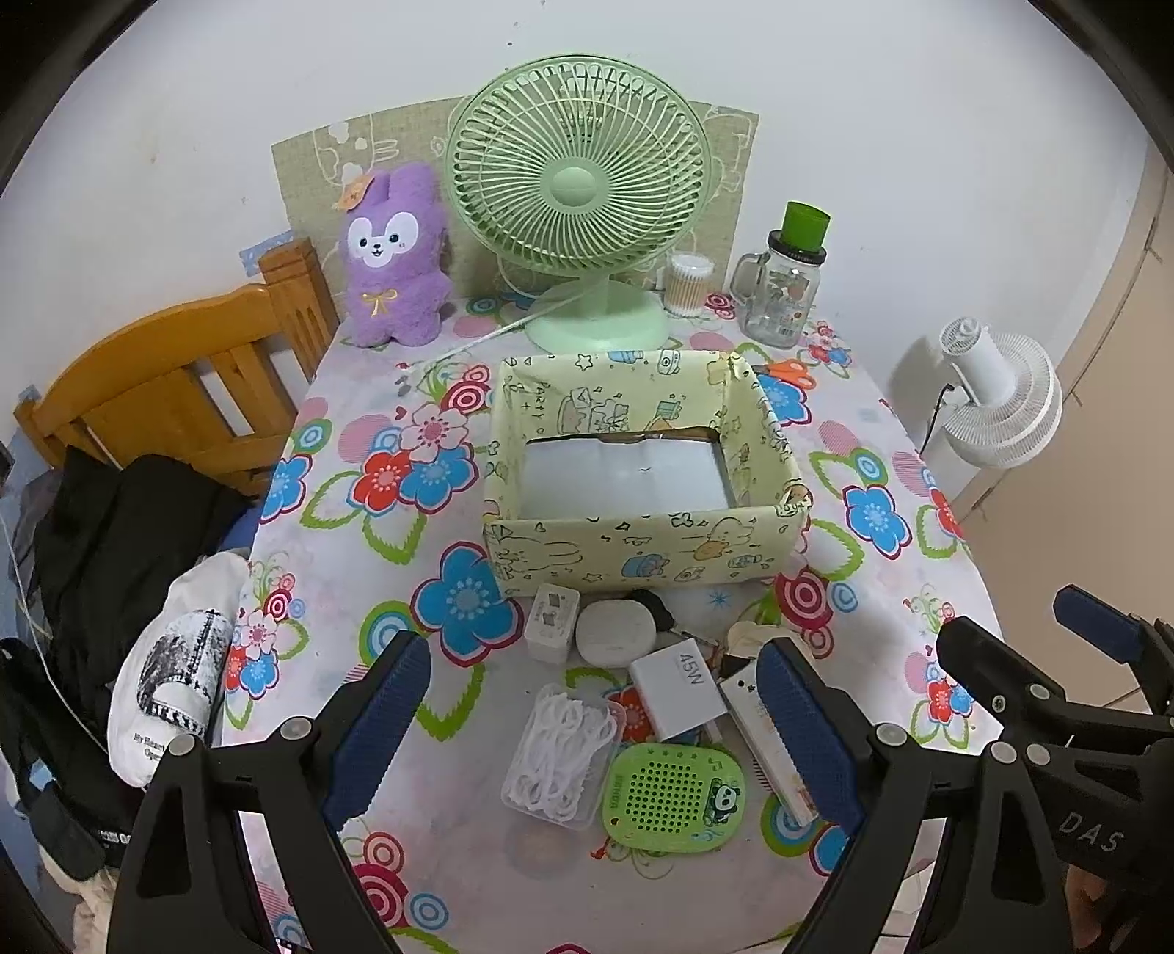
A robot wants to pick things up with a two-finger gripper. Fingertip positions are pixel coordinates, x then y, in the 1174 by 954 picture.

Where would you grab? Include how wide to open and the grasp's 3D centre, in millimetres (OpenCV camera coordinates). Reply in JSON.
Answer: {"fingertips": [[503, 649], [597, 660]], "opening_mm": 62, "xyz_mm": [-27, 94, 285]}

